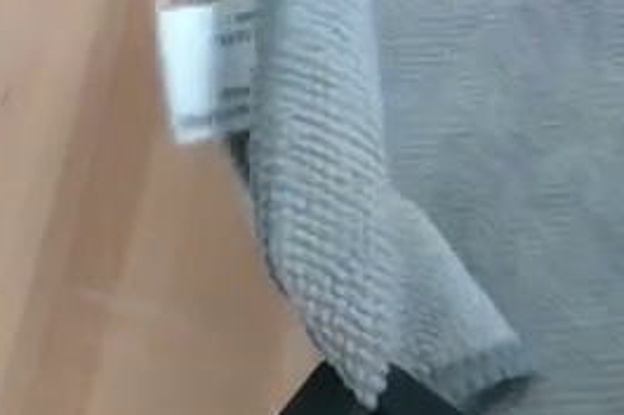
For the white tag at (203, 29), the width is 1.5 cm.
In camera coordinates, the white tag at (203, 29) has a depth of 11.5 cm.
